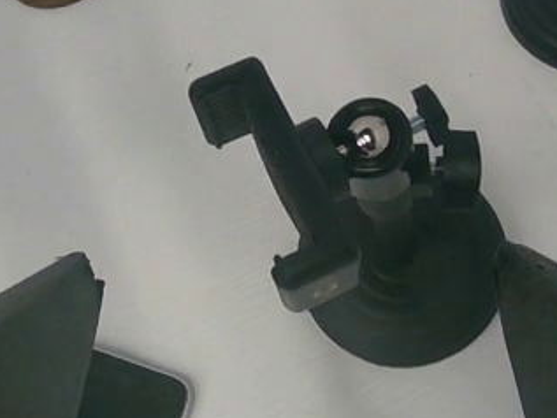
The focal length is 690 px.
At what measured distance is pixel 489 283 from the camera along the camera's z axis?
352 mm

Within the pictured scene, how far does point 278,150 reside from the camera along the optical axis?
198 mm

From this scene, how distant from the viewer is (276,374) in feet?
1.211

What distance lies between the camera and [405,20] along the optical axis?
1.376 feet

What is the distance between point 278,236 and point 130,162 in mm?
107

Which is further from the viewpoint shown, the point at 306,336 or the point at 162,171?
the point at 162,171

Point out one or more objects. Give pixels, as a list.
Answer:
- phone stand (375, 232)

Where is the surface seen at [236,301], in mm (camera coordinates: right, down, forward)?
(-23, 51, 386)

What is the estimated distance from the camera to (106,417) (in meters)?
0.377

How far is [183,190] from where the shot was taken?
414 millimetres

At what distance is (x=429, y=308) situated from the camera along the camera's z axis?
0.348m

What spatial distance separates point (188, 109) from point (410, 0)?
0.155 meters

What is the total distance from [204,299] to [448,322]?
0.443ft

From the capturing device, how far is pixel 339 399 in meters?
0.359

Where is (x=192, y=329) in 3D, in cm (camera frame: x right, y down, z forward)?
(-4.8, 6.7, 38.6)

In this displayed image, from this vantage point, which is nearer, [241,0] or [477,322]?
[477,322]

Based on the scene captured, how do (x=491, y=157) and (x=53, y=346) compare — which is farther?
(x=491, y=157)

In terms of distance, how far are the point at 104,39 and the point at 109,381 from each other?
8.83 inches
